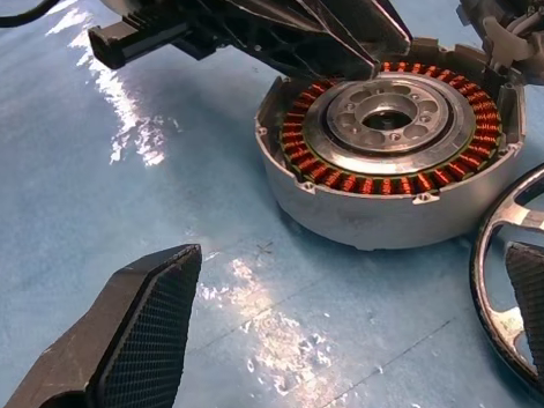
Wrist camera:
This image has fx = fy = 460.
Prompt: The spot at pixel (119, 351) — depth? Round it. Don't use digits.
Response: Seven centimetres.

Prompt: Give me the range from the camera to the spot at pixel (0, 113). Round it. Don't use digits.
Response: Twenty-eight centimetres.

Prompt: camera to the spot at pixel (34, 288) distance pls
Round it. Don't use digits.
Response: Nineteen centimetres.

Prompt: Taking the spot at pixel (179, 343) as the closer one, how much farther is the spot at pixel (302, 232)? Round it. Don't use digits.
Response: Nine centimetres.

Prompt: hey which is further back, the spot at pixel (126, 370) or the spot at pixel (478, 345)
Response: The spot at pixel (478, 345).

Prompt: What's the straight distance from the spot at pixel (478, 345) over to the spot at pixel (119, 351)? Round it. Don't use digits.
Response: Eleven centimetres.

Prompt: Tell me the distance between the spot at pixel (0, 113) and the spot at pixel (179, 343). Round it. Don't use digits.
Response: Twenty-five centimetres.

